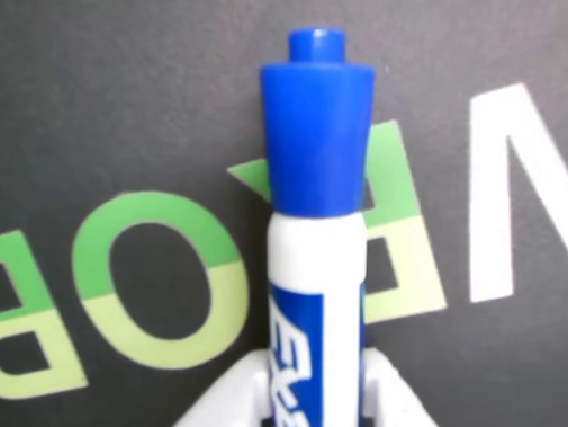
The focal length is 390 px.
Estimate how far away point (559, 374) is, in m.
0.08
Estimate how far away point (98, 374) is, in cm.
8.9
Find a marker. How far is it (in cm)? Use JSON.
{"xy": [316, 95], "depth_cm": 5.2}
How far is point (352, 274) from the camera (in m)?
0.06
